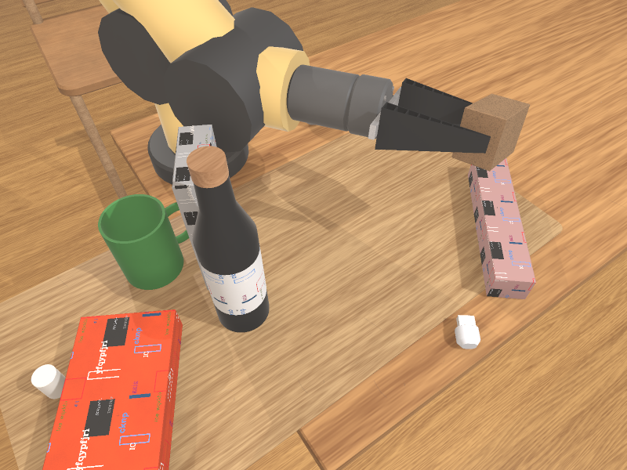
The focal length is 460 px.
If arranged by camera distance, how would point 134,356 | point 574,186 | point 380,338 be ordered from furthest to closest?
point 574,186
point 380,338
point 134,356

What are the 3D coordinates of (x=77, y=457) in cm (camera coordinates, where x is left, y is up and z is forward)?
(20.6, -19.5, 40.4)

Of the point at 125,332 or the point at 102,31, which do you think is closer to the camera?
the point at 125,332

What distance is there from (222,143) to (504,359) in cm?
99.0

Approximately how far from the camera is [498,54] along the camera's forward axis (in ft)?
2.893

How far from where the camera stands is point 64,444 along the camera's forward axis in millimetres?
411

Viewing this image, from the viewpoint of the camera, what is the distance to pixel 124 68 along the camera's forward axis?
0.547 meters

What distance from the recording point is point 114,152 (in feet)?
5.576

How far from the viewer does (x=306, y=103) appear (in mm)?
469

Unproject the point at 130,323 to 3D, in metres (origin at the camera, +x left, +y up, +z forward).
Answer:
(0.192, -0.093, 0.486)

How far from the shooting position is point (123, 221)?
1.785 ft

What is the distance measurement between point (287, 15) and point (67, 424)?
231.9 centimetres

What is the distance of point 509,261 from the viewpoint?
1.744ft

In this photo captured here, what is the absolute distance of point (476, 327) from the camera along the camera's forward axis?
50.2 cm

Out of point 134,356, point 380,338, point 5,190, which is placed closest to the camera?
point 134,356

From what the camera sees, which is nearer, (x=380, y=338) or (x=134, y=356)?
(x=134, y=356)

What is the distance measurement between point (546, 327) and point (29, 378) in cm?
119.8

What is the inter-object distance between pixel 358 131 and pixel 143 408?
1.108 feet

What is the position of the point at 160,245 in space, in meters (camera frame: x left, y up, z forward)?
(0.169, -0.012, 0.512)

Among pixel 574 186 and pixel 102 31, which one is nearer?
pixel 102 31

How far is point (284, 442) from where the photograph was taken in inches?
41.89

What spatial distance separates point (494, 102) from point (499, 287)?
0.688ft

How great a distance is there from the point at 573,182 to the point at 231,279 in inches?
20.46
